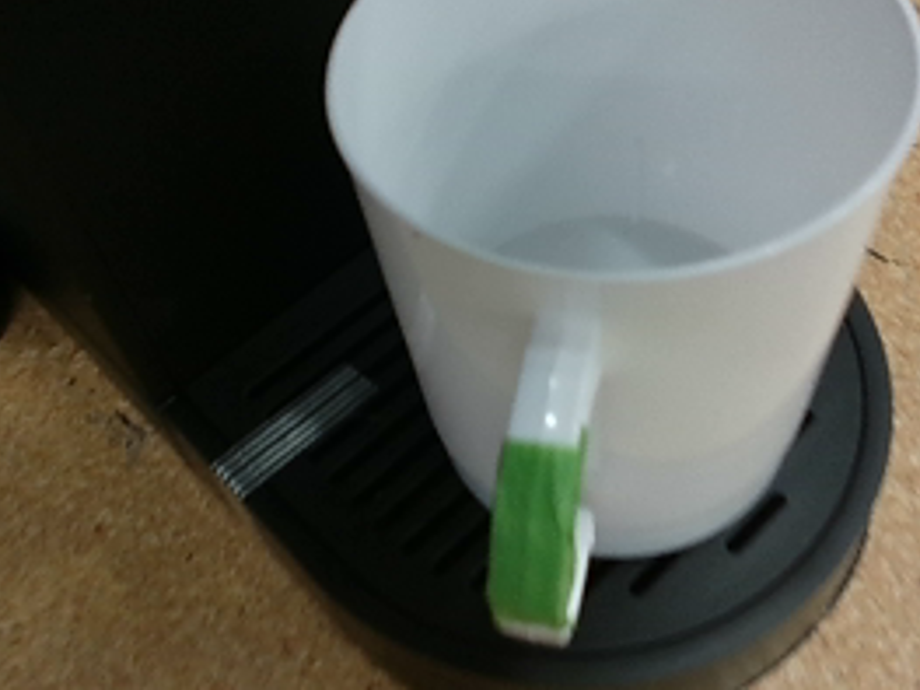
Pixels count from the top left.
What would the handle measure tip to tip?
I'd guess 35 millimeters.
